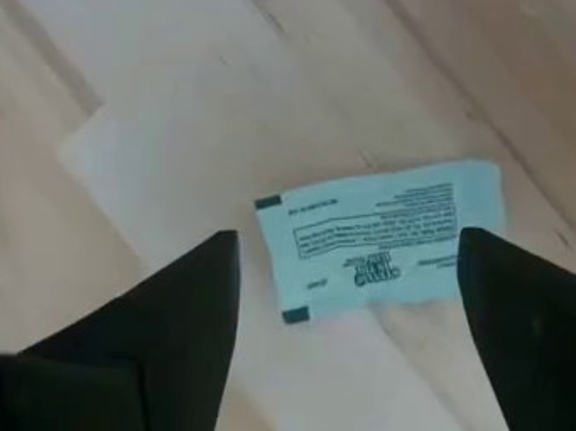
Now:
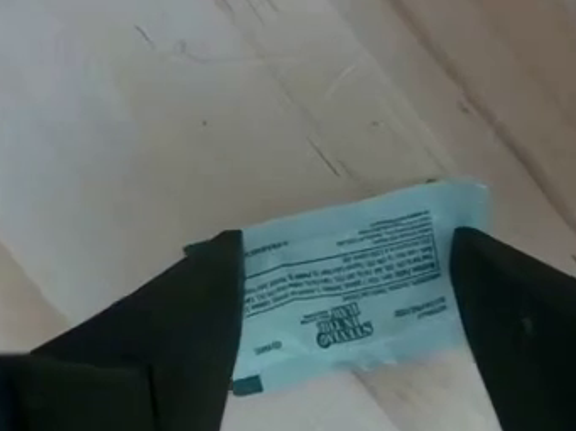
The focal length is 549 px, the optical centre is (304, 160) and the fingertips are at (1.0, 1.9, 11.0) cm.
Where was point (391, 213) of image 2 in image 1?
[421, 183]
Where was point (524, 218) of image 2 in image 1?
[520, 202]
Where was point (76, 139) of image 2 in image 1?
[167, 134]
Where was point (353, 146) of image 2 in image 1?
[380, 135]
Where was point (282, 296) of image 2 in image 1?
[331, 243]
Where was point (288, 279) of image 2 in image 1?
[335, 230]
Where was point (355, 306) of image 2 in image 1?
[387, 254]
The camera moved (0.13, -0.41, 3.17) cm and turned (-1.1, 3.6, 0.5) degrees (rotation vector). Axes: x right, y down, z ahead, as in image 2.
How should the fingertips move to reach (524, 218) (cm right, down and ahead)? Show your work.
Match in image 1: (520, 202)
Lens distortion: small
With the camera's turn undone = (520, 202) rotated by (1.1, -3.6, -0.5) degrees = (481, 189)
Parallax in x = 481 - 524 = -43 px
Pixels from centre = 481 - 304 = 177 px
Depth = (focal length * move right - pixels from centre * move ahead) / parallax = (549 * 0.13 - 177 * 3.17) / (-43) = (71.37 - 561.09) / (-43) = -489.72 / (-43) = 11.4 cm
Right of the camera = (x - centre x) * depth / focal length = (524 - 304) * 11.4 / 549 = 4.6 cm
Down from the camera = (y - centre y) * depth / focal length = (218 - 160) * 11.4 / 549 = 1.2 cm
From the fingertips = (right, down, depth) - fingertips = (4.6, 1.2, 11.4) - (1.0, 1.9, 11.0) = (3.6, -0.7, 0.4) cm
Is that point where the fingertips would close? maybe
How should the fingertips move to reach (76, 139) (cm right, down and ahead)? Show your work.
Match in image 1: (167, 134)
Lens distortion: small
With the camera's turn undone = (167, 134) rotated by (1.1, -3.6, -0.5) degrees = (129, 124)
Parallax in x = 129 - 76 = 53 px
Pixels from centre = 129 - 304 = -175 px
Depth = (focal length * move right - pixels from centre * move ahead) / parallax = (549 * 0.13 - (-175) * 3.17) / 53 = (71.37 - (-554.75)) / 53 = 626.12 / 53 = 11.8 cm
Right of the camera = (x - centre x) * depth / focal length = (76 - 304) * 11.8 / 549 = -4.9 cm
Down from the camera = (y - centre y) * depth / focal length = (139 - 160) * 11.8 / 549 = -0.5 cm
From the fingertips = (right, down, depth) - fingertips = (-4.9, -0.5, 11.8) - (1.0, 1.9, 11.0) = (-5.9, -2.4, 0.8) cm
Is that point where the fingertips would close? no
